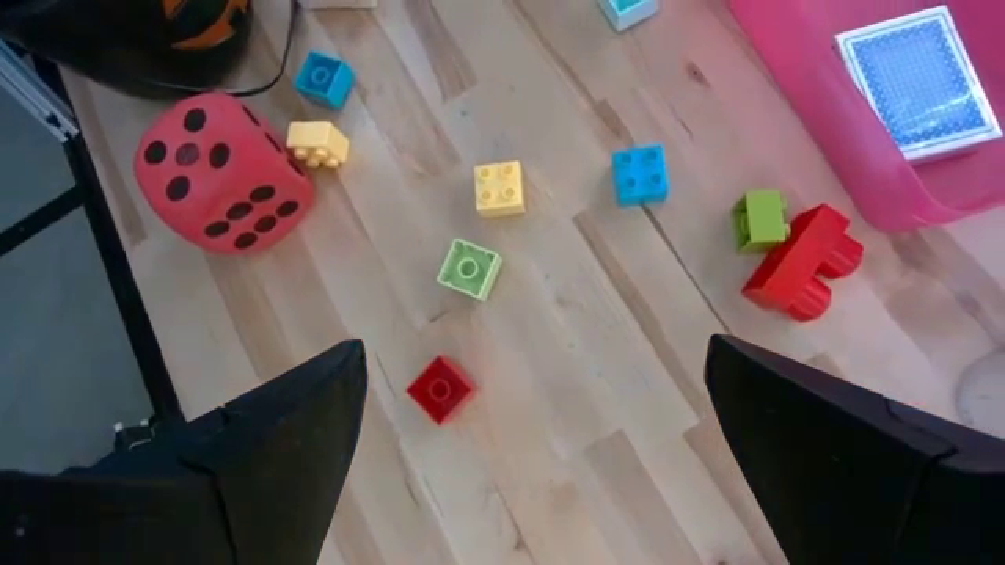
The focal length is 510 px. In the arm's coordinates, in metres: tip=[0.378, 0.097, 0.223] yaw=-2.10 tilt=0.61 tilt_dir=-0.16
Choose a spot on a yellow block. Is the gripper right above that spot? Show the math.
Yellow block: at (501, 187)
Going straight down, the gripper lands at: (604, 376)
Offset right in the image ≈ -0.062 m
Offset up in the image ≈ 0.125 m
Image right, in the arm's axes = (cos(yaw), sin(yaw)) = (cos(-2.10), sin(-2.10)) = (-0.505, -0.863)
Image up, in the arm's axes = (-sin(yaw), cos(yaw)) = (0.863, -0.505)
Move = offset right × image right + offset up × image up = -0.062 × (-0.505, -0.863) + 0.125 × (0.863, -0.505) = (0.139, -0.010) m
Target = tip + move = (0.378, 0.097) + (0.139, -0.010) = (0.517, 0.087) m
Distance to move = √(0.139² + (-0.010)²) = 0.139 m
Lined up (within 0.02 m)? 0.139 ≥ 0.02, so no
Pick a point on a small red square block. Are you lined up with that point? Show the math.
Small red square block: at (437, 386)
Going straight down, the gripper lands at: (604, 376)
Offset right in the image ≈ -0.104 m
Offset up in the image ≈ -0.006 m
Image right, in the arm's axes = (cos(yaw), sin(yaw)) = (cos(-2.10), sin(-2.10)) = (-0.505, -0.863)
Image up, in the arm's axes = (-sin(yaw), cos(yaw)) = (0.863, -0.505)
Move = offset right × image right + offset up × image up = -0.104 × (-0.505, -0.863) + (-0.006) × (0.863, -0.505) = (0.047, 0.093) m
Target = tip + move = (0.378, 0.097) + (0.047, 0.093) = (0.425, 0.190) m
Distance to move = √(0.047² + 0.093²) = 0.104 m
Lined up (within 0.02 m)? 0.104 ≥ 0.02, so no
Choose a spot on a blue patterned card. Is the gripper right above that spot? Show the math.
Blue patterned card: at (914, 71)
Going straight down, the gripper lands at: (604, 376)
Offset right in the image ≈ 0.193 m
Offset up in the image ≈ 0.183 m
Image right, in the arm's axes = (cos(yaw), sin(yaw)) = (cos(-2.10), sin(-2.10)) = (-0.505, -0.863)
Image up, in the arm's axes = (-sin(yaw), cos(yaw)) = (0.863, -0.505)
Move = offset right × image right + offset up × image up = 0.193 × (-0.505, -0.863) + 0.183 × (0.863, -0.505) = (0.060, -0.259) m
Target = tip + move = (0.378, 0.097) + (0.060, -0.259) = (0.438, -0.162) m
Distance to move = √(0.060² + (-0.259)²) = 0.266 m
Lined up (within 0.02 m)? 0.266 ≥ 0.02, so no
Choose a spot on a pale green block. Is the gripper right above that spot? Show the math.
Pale green block: at (468, 269)
Going straight down, the gripper lands at: (604, 376)
Offset right in the image ≈ -0.085 m
Offset up in the image ≈ 0.070 m
Image right, in the arm's axes = (cos(yaw), sin(yaw)) = (cos(-2.10), sin(-2.10)) = (-0.505, -0.863)
Image up, in the arm's axes = (-sin(yaw), cos(yaw)) = (0.863, -0.505)
Move = offset right × image right + offset up × image up = -0.085 × (-0.505, -0.863) + 0.070 × (0.863, -0.505) = (0.103, 0.038) m
Target = tip + move = (0.378, 0.097) + (0.103, 0.038) = (0.481, 0.135) m
Distance to move = √(0.103² + 0.038²) = 0.110 m
Lined up (within 0.02 m)? 0.110 ≥ 0.02, so no
